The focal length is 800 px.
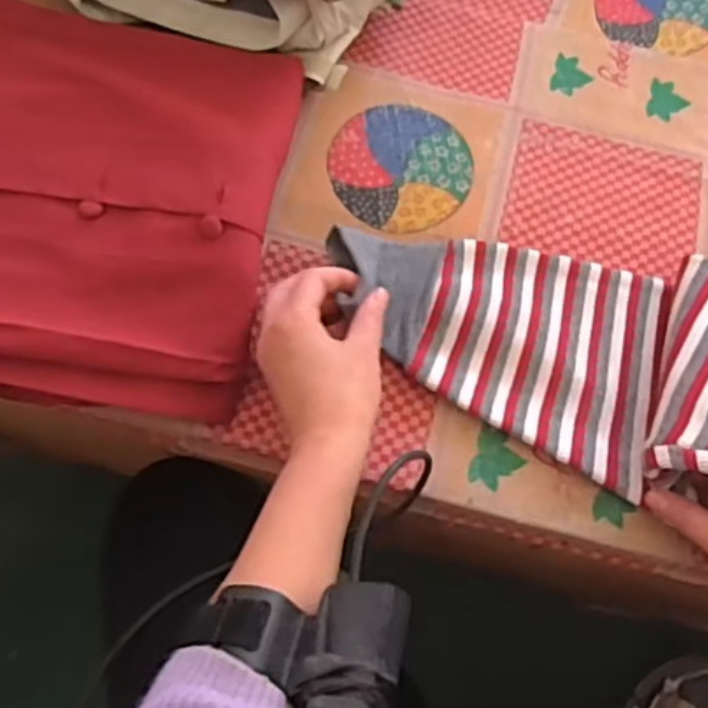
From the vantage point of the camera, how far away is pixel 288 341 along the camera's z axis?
1.577 ft

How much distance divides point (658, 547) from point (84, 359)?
38.1cm

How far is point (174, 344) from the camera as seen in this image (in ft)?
1.718

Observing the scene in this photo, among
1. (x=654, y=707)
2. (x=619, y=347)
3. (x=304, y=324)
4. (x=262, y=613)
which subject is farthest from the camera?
(x=654, y=707)

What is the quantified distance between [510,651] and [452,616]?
0.082 meters

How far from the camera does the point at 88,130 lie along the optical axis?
55.3cm

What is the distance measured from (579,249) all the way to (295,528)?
307mm

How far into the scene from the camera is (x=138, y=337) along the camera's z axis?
522 mm

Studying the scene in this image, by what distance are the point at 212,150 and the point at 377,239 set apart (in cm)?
13.0

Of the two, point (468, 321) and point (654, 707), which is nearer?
point (468, 321)

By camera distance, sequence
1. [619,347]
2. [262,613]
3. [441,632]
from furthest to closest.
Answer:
[441,632] → [619,347] → [262,613]

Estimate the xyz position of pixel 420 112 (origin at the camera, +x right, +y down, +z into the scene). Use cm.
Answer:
(5.4, -19.6, 62.6)

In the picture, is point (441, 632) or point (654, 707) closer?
point (654, 707)

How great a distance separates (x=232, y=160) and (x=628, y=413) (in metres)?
0.319

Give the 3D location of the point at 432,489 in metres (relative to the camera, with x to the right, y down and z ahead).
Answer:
(0.052, 0.085, 0.534)

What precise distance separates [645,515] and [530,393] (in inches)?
4.09

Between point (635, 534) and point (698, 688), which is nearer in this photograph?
point (635, 534)

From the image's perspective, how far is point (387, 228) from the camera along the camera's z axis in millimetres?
591

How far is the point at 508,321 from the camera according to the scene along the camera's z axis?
0.558 m

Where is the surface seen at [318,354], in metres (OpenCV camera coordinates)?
(-0.020, -0.001, 0.476)

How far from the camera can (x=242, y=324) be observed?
53.5cm

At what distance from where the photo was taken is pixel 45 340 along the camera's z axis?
1.689 feet

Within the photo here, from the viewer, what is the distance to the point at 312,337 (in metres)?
0.481
